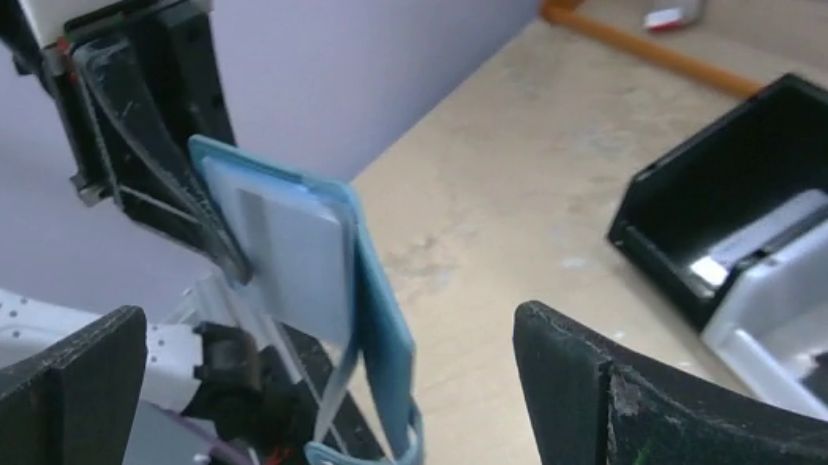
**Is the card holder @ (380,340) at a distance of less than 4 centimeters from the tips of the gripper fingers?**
No

